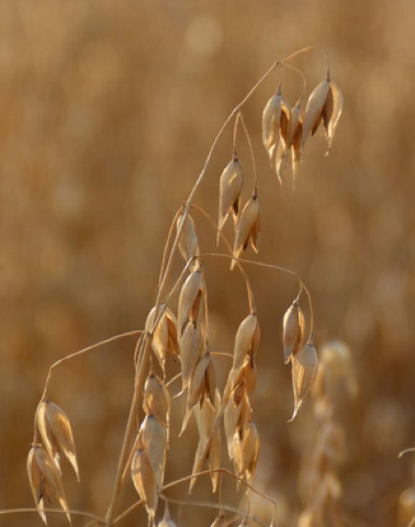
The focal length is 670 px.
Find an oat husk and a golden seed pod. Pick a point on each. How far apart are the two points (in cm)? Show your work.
Oat husk: at (230, 193), depth ≈ 19.1 cm
Golden seed pod: at (56, 434), depth ≈ 18.1 cm
Difference in the image plane ≈ 8.1 cm
Depth difference = 19.1 − 18.1 = 1.0 cm
Total distance = √(difference in the image plane² + depth difference²) = √(8.1² + 1.0²) = 8.2 cm
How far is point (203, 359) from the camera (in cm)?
18.3
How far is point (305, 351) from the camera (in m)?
0.194
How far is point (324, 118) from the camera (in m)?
0.197
